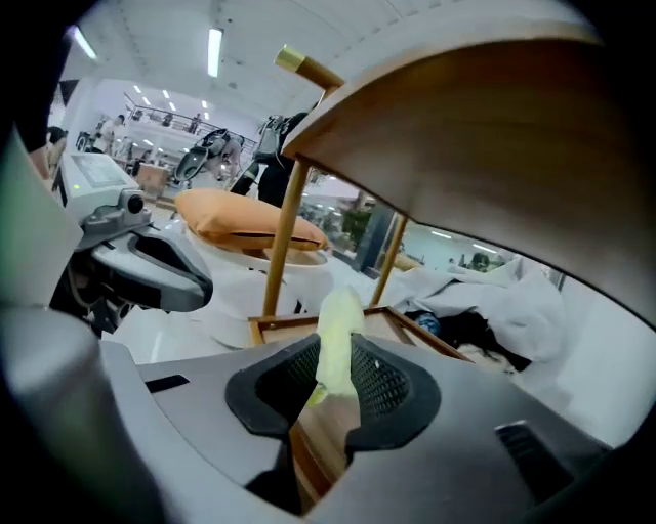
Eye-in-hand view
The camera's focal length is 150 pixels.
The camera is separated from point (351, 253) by 1.030m.
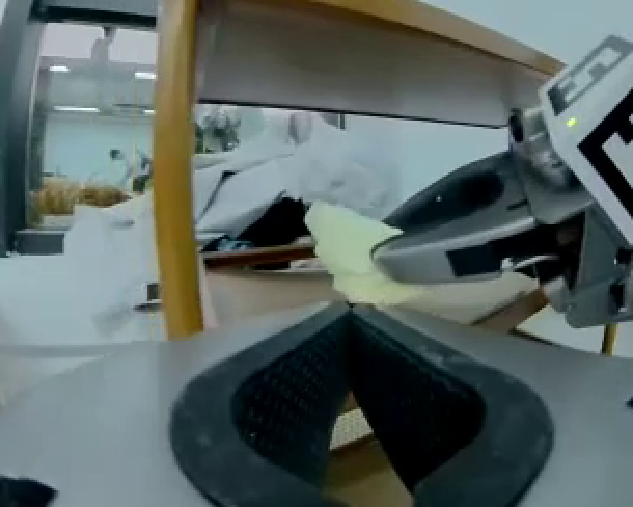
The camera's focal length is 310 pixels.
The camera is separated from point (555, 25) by 0.908m.
